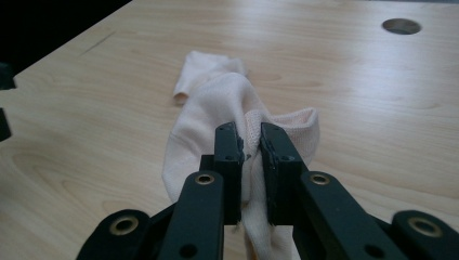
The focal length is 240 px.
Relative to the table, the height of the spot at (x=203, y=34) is 0.0 cm.
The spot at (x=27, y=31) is 1.9 cm above the table.
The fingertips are 10.3 cm off the table.
